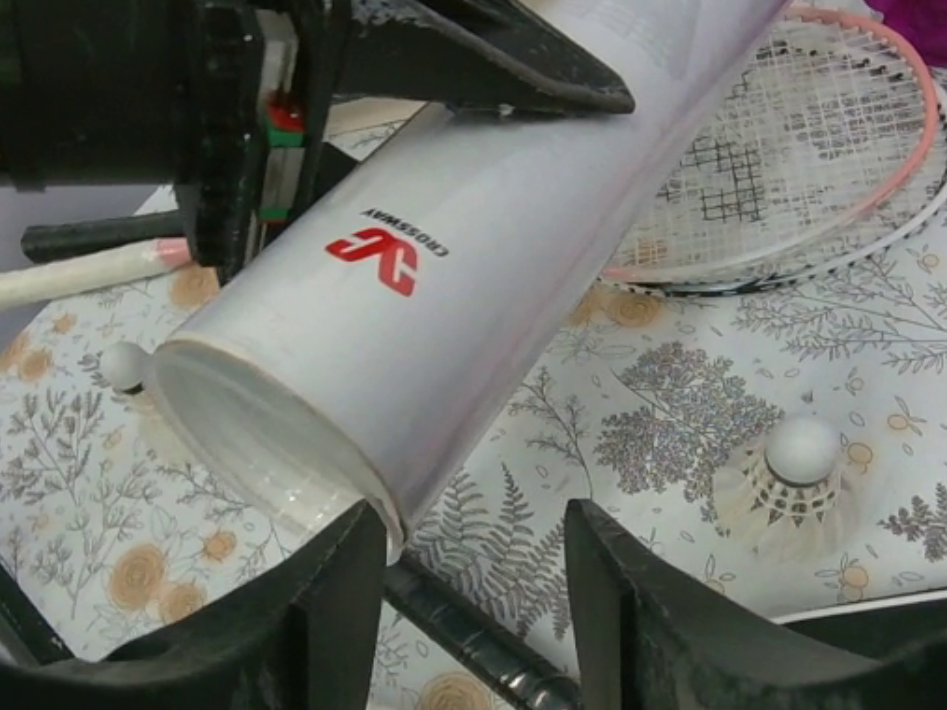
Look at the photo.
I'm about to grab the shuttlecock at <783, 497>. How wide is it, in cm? 6.0 centimetres.
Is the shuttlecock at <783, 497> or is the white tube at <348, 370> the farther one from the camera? The shuttlecock.
